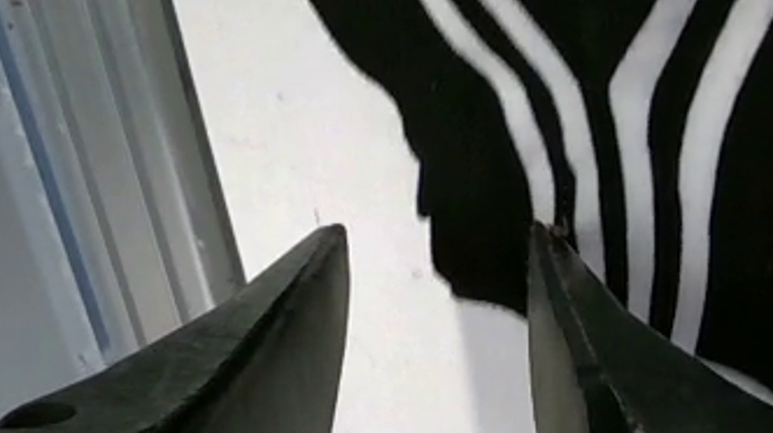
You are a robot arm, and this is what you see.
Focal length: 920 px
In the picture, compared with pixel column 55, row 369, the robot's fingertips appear higher.
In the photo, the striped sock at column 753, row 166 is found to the right of the gripper.
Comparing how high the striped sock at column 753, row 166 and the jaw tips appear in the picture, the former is higher.
